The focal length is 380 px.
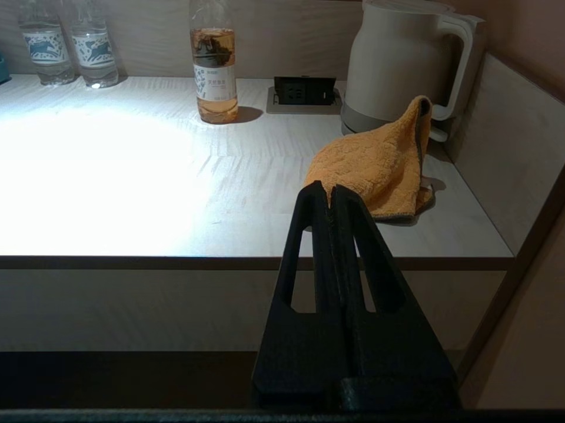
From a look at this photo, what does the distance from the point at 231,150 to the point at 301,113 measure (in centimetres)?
17.0

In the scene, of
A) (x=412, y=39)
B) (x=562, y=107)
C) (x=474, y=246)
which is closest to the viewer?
(x=562, y=107)

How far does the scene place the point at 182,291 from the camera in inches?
15.97

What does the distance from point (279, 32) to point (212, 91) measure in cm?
25.2

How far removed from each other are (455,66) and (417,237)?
0.25 m

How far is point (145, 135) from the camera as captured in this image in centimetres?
58.9

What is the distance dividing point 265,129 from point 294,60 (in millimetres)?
250

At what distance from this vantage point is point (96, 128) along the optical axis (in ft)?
1.99

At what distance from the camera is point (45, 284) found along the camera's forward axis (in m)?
0.40

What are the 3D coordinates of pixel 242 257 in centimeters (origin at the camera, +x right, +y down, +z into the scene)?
(-4.0, 4.5, 38.1)

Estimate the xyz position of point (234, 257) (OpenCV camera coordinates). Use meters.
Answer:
(-0.048, 0.046, 0.381)

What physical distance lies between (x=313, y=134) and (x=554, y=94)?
0.33 m

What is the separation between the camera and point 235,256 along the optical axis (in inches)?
15.00

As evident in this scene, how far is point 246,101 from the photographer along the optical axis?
0.70 metres

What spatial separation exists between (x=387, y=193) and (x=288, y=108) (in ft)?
1.05

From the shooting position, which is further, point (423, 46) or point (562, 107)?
point (423, 46)

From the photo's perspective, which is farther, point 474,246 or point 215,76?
point 215,76

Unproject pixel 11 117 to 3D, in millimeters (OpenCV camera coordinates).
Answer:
(-441, -153, 637)

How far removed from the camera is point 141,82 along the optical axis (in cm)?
78.0

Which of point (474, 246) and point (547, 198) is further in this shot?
point (474, 246)

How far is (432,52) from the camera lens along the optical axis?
0.47 m

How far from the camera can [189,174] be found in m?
0.50

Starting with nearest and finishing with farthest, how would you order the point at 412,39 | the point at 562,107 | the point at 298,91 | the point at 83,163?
1. the point at 562,107
2. the point at 412,39
3. the point at 83,163
4. the point at 298,91
